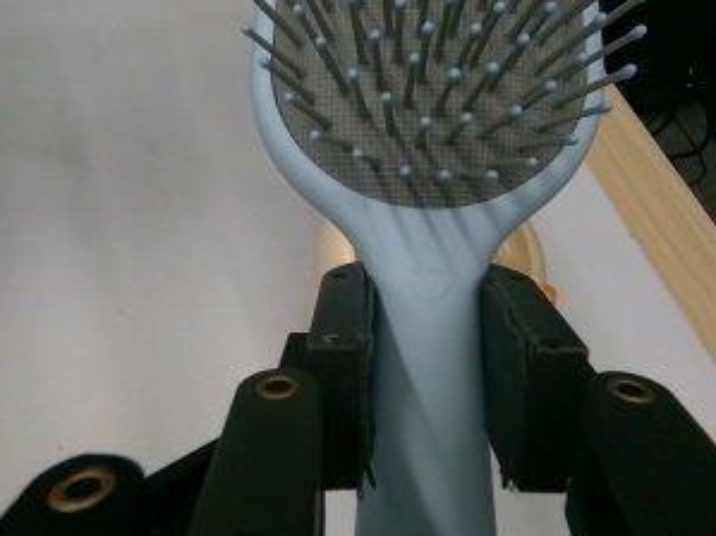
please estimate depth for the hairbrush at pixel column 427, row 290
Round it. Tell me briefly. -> Close to 4 in.
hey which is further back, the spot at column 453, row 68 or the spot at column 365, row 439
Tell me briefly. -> The spot at column 453, row 68 is farther.
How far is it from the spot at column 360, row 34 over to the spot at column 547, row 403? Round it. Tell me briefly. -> I get 3 in.
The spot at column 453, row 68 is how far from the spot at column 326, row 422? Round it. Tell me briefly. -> About 3 in apart.
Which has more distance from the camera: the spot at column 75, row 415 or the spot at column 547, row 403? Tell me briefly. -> Probably the spot at column 75, row 415.
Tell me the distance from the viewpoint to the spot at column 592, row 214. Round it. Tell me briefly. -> Close to 14 in.
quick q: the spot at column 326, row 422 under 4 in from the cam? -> yes
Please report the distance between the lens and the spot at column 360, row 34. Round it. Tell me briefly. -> It's about 4 in away.
